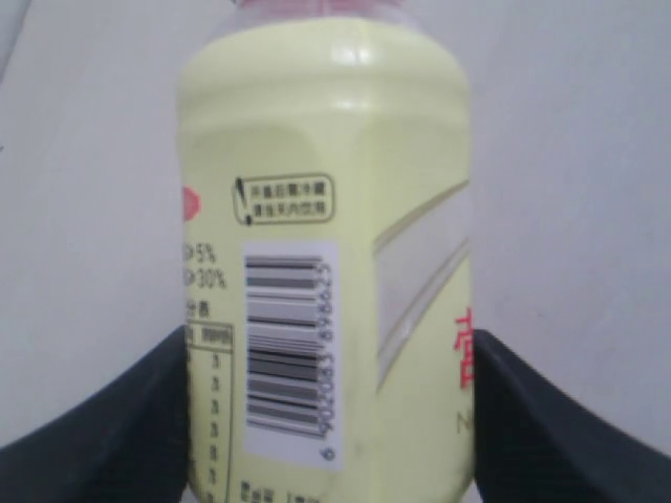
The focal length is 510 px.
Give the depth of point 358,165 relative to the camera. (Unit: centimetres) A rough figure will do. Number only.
8
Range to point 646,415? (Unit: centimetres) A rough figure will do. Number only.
19
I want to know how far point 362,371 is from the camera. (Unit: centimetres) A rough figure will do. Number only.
9
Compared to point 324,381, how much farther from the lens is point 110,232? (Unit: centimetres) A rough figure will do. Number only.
16
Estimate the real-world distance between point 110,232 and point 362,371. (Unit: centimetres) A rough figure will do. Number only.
19
